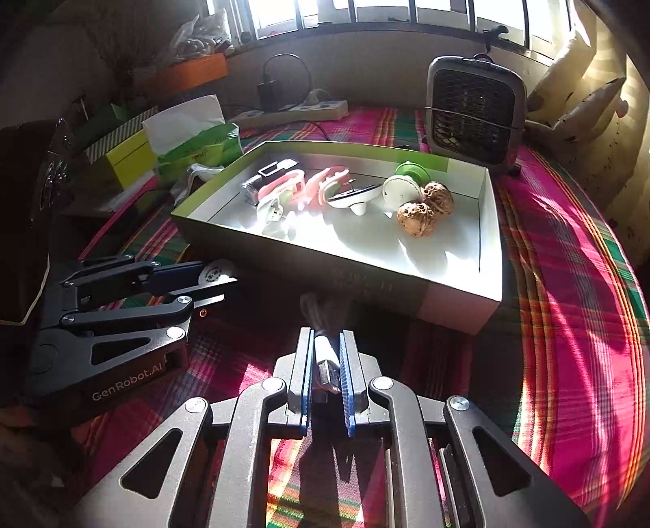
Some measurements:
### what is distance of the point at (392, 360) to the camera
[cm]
12.3 cm

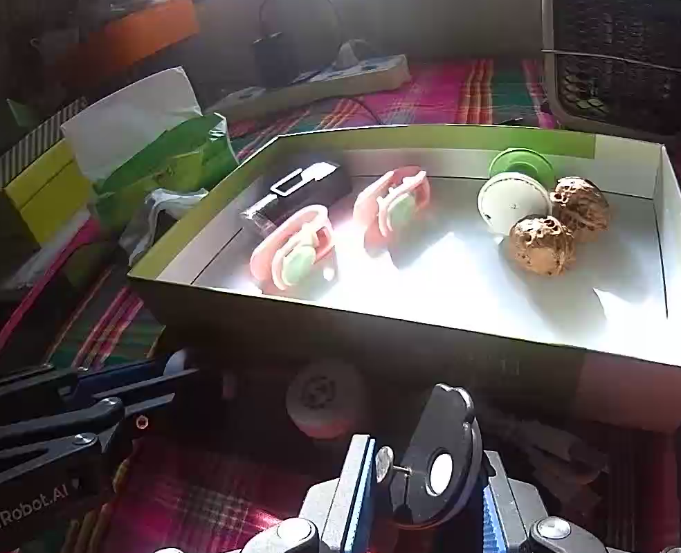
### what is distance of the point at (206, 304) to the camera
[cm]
16.8 cm

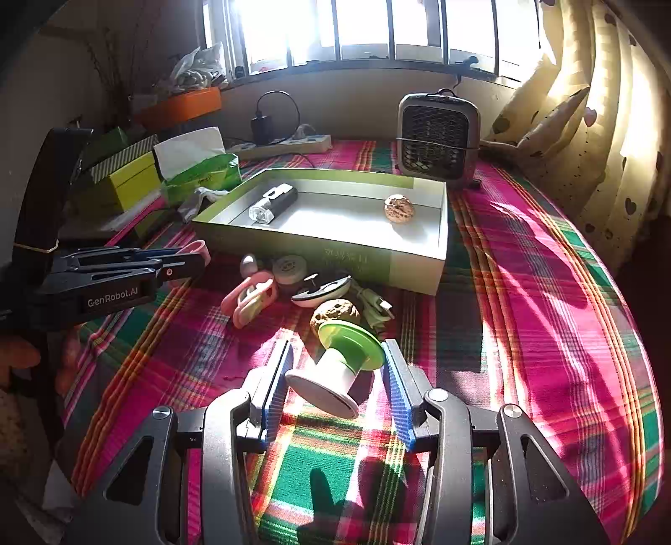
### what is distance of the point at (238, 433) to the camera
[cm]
6.5 cm

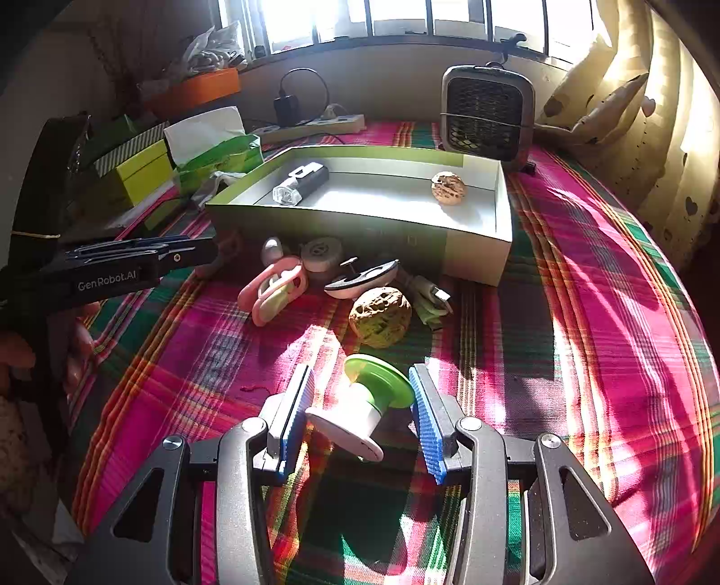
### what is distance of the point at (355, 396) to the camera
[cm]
10.0 cm

